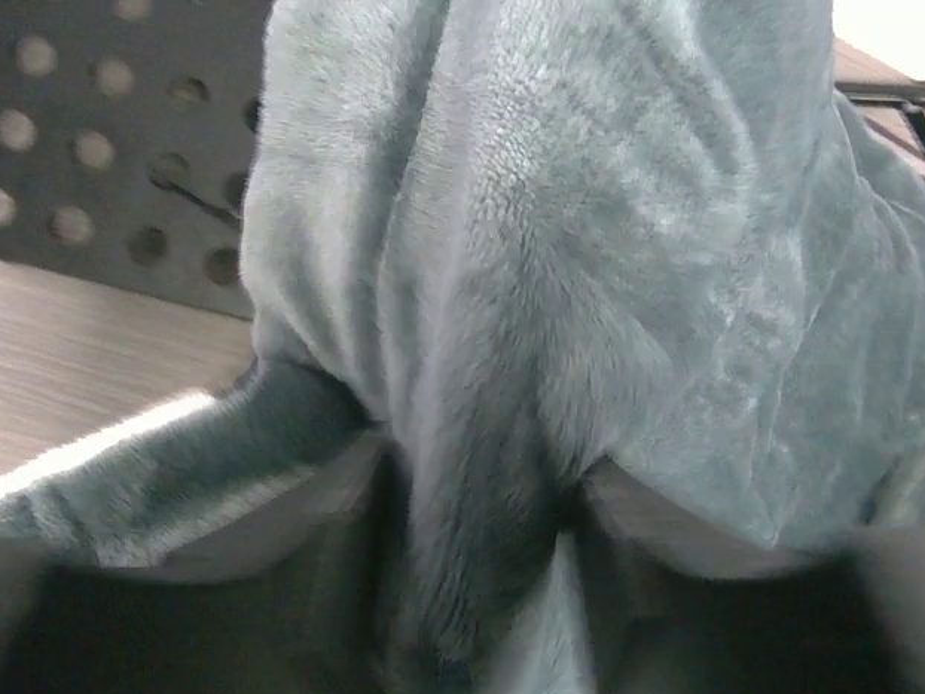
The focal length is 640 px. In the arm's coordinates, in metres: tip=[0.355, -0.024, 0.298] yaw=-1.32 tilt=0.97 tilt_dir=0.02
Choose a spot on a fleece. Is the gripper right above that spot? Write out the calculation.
Fleece: pixel (604, 256)
Spot straight below the gripper: (476, 437)
Offset right in the image ~ 0.015 m
Offset up in the image ~ 0.036 m
Image right, in the arm's axes = (cos(yaw), sin(yaw)) = (cos(-1.32), sin(-1.32)) = (0.248, -0.969)
Image up, in the arm's axes = (-sin(yaw), cos(yaw)) = (0.969, 0.248)
Move = offset right * image right + offset up * image up = 0.015 * (0.248, -0.969) + 0.036 * (0.969, 0.248) = (0.039, -0.006) m
New position = tip + move = (0.355, -0.024) + (0.039, -0.006) = (0.394, -0.030) m
Distance to move = sqrt(0.039**2 + (-0.006)**2) = 0.039 m
Lined up (within 0.02 m)? 0.039 >= 0.02, so no
